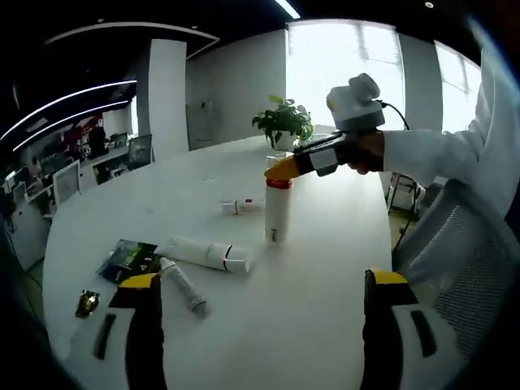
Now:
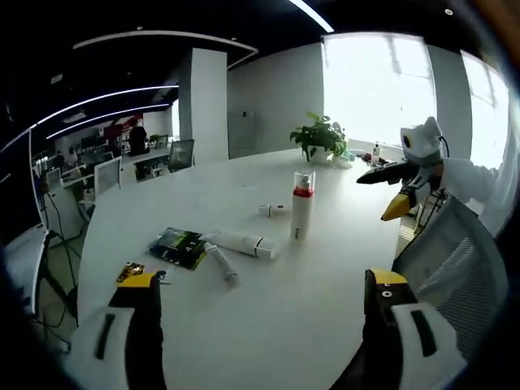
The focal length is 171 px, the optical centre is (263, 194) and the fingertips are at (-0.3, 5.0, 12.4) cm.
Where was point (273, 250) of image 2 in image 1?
[247, 261]
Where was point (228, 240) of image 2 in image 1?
[189, 251]
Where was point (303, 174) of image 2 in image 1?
[277, 157]
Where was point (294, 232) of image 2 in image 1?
[270, 234]
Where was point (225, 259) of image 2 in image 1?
[186, 281]
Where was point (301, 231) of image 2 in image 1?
[279, 232]
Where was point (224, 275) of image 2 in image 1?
[190, 304]
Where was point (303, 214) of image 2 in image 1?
[281, 211]
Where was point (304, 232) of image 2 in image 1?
[283, 233]
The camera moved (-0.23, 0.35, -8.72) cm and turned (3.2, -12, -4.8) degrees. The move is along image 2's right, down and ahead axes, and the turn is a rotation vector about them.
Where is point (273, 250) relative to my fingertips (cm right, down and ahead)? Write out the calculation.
Same point in image 1: (247, 261)
Lens distortion: small
With the camera's turn undone = (247, 261) rotated by (-3.2, 12, 4.8) degrees = (277, 272)
Shift in y = 272 − 250 = 22 px
Pixels from centre = 272 − 194 = 78 px
Depth = (focal length × move down − pixels from centre × move ahead) ÷ shift = (171 × 0.35 − 78 × (-8.72)) ÷ 22 = (59.85 − (-680.16)) ÷ 22 = 740.01 ÷ 22 = 33.6 cm
Right of the camera ≈ 2.0 cm
Down from the camera ≈ 11.5 cm
From the fingertips = (right, down, depth) − fingertips = (2.0, 11.5, 33.6) − (-0.3, 5.0, 12.4) = (2.3, 6.5, 21.2) cm
Would the fingertips close on that exact spot? no
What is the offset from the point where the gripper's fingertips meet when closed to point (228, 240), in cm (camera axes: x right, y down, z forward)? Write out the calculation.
Same point in image 1: (189, 251)
Lens distortion: too large to triangulate
Depth by eye ≈ 36.6 cm
Right of the camera ≈ -7.7 cm
Down from the camera ≈ 10.2 cm
From the fingertips = (right, down, depth) − fingertips = (-7.7, 10.2, 36.6) − (-0.3, 5.0, 12.4) = (-7.4, 5.2, 24.2) cm
Would the fingertips close on that exact spot? no
